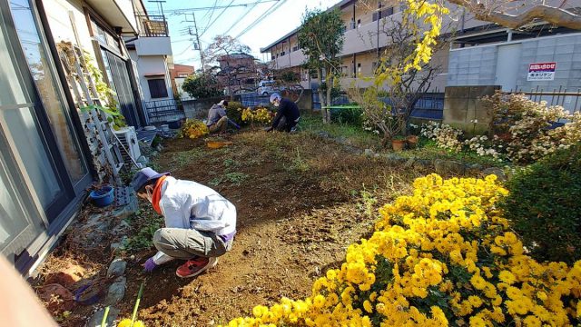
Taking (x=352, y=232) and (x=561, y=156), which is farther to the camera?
(x=352, y=232)

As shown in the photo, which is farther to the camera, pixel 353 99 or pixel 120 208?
pixel 353 99

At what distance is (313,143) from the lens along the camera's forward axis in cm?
601

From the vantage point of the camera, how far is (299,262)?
2301mm

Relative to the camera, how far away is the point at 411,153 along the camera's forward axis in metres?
4.53

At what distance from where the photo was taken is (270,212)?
10.4 feet

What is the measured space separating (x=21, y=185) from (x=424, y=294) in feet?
10.1

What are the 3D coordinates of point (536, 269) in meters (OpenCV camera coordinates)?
(1.21, 0.52, 1.31)

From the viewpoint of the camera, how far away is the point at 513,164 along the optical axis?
3.61 meters

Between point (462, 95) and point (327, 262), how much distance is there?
14.1 ft

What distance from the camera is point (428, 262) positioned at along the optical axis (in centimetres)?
135

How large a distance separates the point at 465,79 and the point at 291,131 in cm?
580

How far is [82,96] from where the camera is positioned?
378 cm

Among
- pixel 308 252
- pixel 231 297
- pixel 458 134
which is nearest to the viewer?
pixel 231 297

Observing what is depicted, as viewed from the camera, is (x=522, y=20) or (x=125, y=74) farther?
(x=125, y=74)

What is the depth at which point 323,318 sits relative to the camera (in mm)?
1355

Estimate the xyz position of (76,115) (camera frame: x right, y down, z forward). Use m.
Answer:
(-2.77, -0.62, 3.48)

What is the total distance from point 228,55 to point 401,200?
11.3m

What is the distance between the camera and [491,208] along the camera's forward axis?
1.83m

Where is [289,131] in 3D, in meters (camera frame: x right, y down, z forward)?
(-0.04, -0.87, 7.25)

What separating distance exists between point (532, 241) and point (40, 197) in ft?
12.4

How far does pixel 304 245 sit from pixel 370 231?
2.11 ft

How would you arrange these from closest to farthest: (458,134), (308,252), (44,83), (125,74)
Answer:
1. (308,252)
2. (44,83)
3. (458,134)
4. (125,74)
